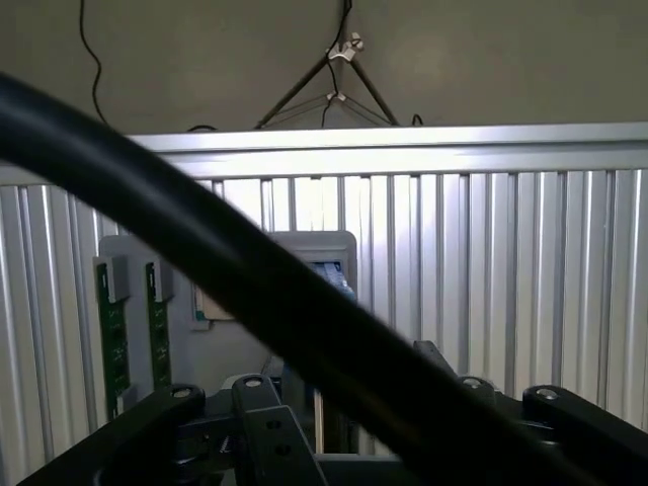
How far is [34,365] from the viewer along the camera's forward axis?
334mm

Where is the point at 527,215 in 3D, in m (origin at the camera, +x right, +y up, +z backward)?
(0.167, 0.026, -0.326)

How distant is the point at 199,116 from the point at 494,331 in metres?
1.046

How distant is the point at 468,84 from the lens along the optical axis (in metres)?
1.156

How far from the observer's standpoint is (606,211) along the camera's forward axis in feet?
1.073

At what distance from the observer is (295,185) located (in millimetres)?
323

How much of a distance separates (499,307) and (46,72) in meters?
1.368

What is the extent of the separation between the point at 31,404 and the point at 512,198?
44.1cm

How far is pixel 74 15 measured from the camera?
1131mm

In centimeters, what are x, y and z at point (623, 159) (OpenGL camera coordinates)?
(24.7, 7.2, -32.4)

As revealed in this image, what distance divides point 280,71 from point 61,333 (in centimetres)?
99.2

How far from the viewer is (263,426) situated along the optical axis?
0.277ft

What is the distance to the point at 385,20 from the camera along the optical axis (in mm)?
1147

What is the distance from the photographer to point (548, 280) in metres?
0.330

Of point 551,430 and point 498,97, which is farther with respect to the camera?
point 498,97

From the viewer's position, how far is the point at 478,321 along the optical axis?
0.332 metres

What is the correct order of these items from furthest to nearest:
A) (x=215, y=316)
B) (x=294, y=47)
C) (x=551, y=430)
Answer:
(x=294, y=47) > (x=215, y=316) > (x=551, y=430)

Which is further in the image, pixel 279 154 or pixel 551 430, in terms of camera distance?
pixel 279 154

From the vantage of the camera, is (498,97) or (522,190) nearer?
(522,190)

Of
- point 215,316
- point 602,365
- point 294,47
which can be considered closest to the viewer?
point 215,316

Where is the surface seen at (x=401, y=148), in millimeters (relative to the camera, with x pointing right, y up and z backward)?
(63, 80, -322)

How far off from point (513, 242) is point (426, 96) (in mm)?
945
